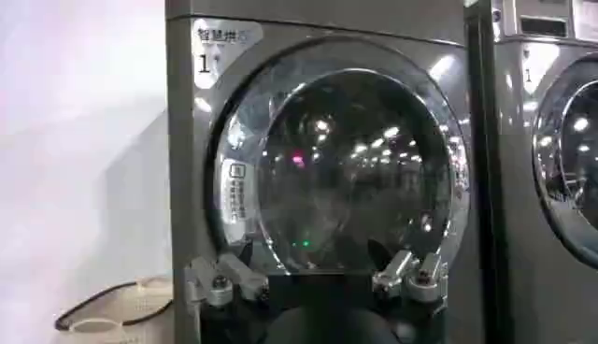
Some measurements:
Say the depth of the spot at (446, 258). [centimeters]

around 65.2 centimeters

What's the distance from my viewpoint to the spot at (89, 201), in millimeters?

around 1060 millimeters

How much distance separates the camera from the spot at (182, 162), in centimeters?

around 52.4 centimeters

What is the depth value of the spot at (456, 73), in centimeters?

around 70.6 centimeters

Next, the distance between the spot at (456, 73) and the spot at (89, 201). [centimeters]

around 119.1 centimeters

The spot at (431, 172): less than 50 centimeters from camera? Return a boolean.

false

